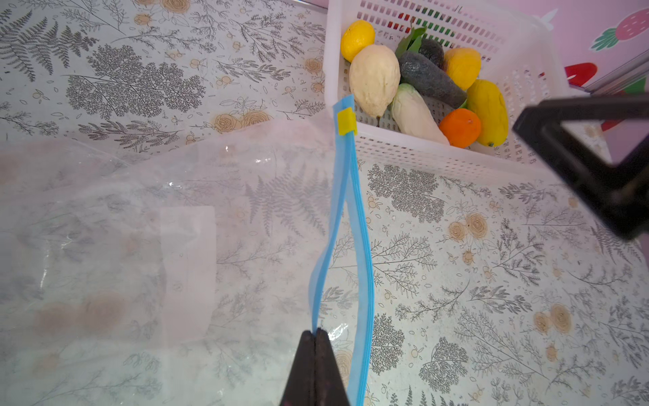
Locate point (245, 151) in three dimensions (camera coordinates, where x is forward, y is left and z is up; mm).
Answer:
(308, 95, 77)

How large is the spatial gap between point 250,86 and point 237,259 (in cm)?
23.4

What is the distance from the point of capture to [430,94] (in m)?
0.353

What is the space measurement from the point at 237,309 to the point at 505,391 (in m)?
0.367

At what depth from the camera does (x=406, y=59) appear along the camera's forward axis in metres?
0.323

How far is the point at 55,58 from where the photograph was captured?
0.285 metres

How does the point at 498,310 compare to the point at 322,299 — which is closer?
the point at 322,299

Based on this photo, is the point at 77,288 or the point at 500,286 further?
the point at 500,286

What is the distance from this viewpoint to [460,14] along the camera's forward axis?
1.157 feet

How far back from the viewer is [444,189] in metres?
0.365

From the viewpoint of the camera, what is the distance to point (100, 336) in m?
0.227

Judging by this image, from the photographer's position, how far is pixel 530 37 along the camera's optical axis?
365 mm

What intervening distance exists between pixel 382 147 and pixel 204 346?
0.965 feet

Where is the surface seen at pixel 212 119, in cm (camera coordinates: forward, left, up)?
(31.0, 14.0, 11.9)

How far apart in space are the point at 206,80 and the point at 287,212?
21.3cm

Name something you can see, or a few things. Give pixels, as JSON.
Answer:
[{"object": "clear zip-top bag", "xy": [140, 228]}]

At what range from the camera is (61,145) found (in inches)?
10.32

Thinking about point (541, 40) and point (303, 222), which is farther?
point (541, 40)
